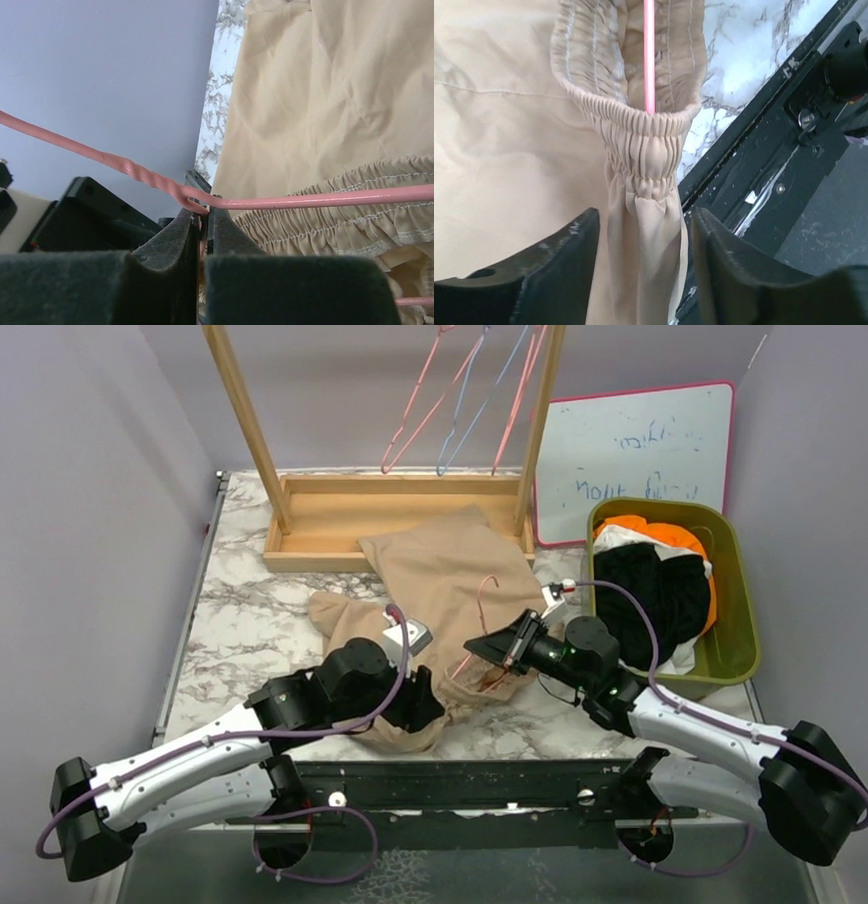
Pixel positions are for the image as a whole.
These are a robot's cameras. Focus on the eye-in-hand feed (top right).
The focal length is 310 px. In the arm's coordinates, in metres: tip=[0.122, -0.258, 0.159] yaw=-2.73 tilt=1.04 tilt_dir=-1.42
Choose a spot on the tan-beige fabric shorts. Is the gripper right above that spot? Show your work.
Tan-beige fabric shorts: pixel (462, 143)
Spot straight below the gripper: (647, 214)
Offset right in the image ≈ -0.101 m
Offset up in the image ≈ 0.055 m
Image right, in the arm's axes = (cos(yaw), sin(yaw)) = (cos(-2.73), sin(-2.73)) = (-0.916, -0.400)
Image up, in the arm's axes = (-sin(yaw), cos(yaw)) = (0.400, -0.916)
Move = offset right × image right + offset up × image up = -0.101 × (-0.916, -0.400) + 0.055 × (0.400, -0.916) = (0.115, -0.010) m
Goal = tip + move = (0.122, -0.258) + (0.115, -0.010) = (0.237, -0.268) m
Distance to move = √(0.115² + (-0.010)²) = 0.115 m
Lined up (within 0.02 m)? 0.115 ≥ 0.02, so no
